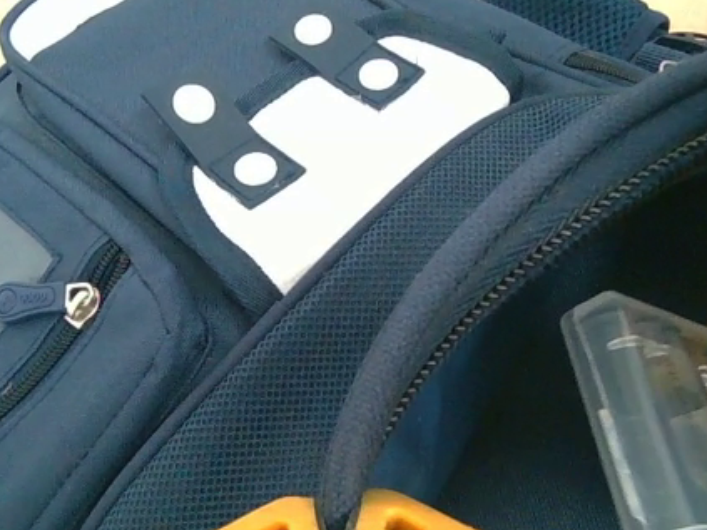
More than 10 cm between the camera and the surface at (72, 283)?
yes
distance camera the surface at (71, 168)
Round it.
23 cm
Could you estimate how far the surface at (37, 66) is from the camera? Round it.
25 cm
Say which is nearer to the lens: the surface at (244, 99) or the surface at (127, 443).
the surface at (127, 443)
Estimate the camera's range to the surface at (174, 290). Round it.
19 cm
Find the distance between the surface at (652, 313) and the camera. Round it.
11 cm
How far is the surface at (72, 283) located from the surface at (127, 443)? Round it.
6 cm
